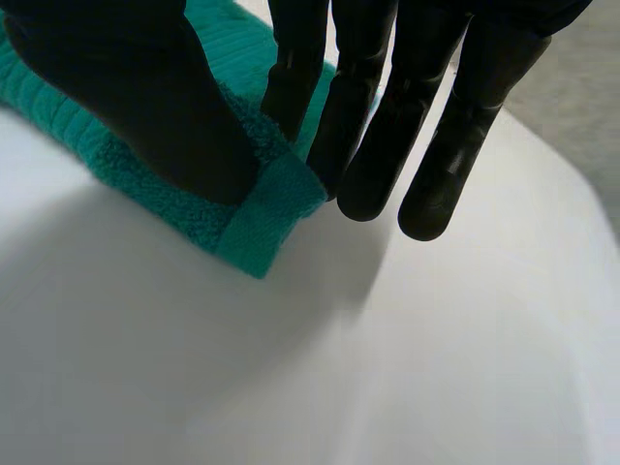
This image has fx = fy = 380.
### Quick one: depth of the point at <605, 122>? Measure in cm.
51.3 cm.

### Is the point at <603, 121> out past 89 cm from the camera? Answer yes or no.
No.

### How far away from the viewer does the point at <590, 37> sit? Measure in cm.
47.2 cm.

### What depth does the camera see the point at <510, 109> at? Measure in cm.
54.8 cm.

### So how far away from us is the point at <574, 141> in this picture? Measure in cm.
53.8 cm.

